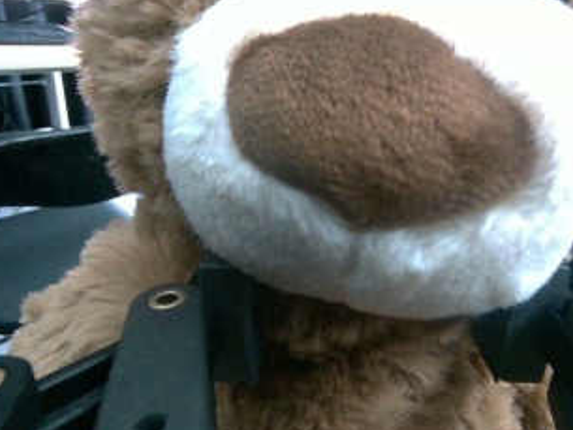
> Which of these is closer to the viewer: the surface at column 141, row 53 or the surface at column 15, row 92?
The surface at column 141, row 53.
> For this image, determine the depth of the surface at column 451, row 83.
Maybe 53 millimetres.
> depth from camera for the surface at column 218, row 222
Depth: 67 millimetres.
